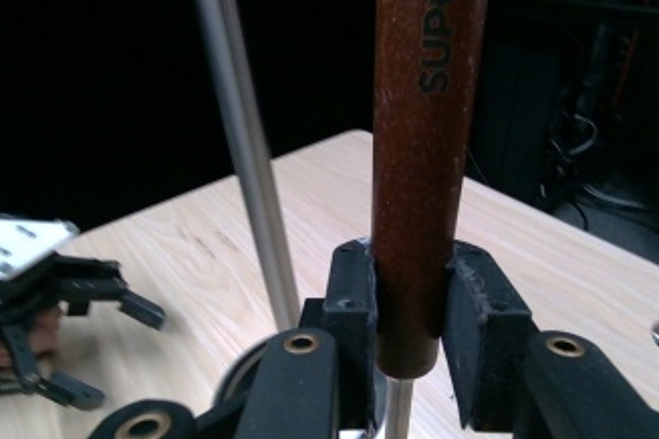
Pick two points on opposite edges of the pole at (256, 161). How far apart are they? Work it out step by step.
Actual size ≈ 1.6 cm
Opposite edges: (235, 166), (268, 159)
Size in pixels = √((268 - 235)² + (166 - 159)²) = 34 px
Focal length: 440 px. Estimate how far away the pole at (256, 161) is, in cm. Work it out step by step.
Distance from the camera = focal length · actual size / size in pixels = 440 · 1.6 / 34 = 20.7 cm
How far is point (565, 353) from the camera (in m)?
0.066
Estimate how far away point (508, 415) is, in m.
0.077
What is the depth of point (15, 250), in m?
0.293
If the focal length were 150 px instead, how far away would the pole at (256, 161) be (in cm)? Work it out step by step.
Distance from the camera = focal length · actual size / size in pixels = 150 · 1.6 / 34 = 7.1 cm
